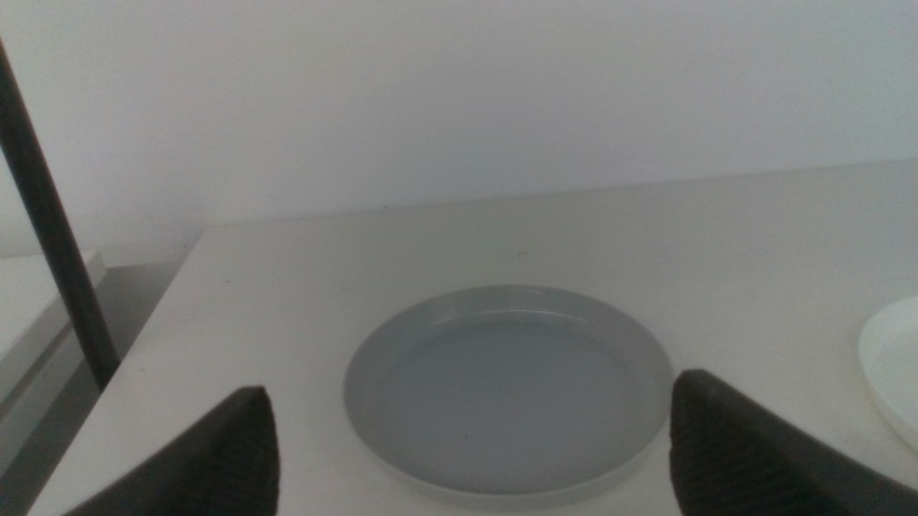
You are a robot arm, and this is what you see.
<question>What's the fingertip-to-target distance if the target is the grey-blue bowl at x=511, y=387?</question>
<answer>10.7 inches.</answer>
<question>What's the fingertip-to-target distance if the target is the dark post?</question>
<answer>14.9 inches.</answer>
